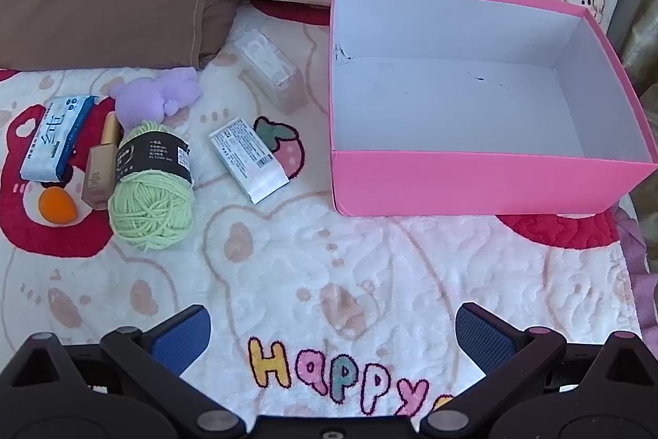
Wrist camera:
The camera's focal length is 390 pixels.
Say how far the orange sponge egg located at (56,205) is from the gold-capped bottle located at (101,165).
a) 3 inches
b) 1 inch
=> a)
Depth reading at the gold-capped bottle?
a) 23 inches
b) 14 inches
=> b)
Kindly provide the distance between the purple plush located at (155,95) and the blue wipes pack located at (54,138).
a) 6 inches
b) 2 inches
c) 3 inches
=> a)
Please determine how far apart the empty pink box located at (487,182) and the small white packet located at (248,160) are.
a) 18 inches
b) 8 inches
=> b)
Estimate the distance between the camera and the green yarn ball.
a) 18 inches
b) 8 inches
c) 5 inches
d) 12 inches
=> d)
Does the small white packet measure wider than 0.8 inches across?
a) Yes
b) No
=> a)
